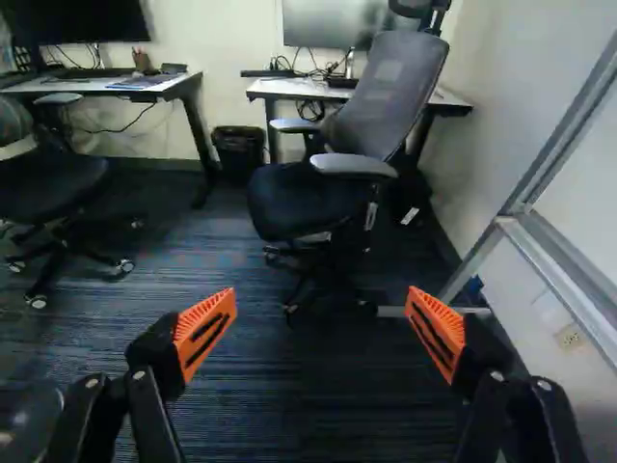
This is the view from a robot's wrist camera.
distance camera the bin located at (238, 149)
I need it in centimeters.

about 166.3 centimeters

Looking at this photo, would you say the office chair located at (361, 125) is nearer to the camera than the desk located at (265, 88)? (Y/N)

Y

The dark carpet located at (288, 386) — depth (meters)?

about 0.883 meters

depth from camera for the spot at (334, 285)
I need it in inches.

about 48.4 inches

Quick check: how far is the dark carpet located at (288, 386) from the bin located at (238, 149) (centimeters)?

about 152.7 centimeters

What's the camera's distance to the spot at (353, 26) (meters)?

about 1.277 meters

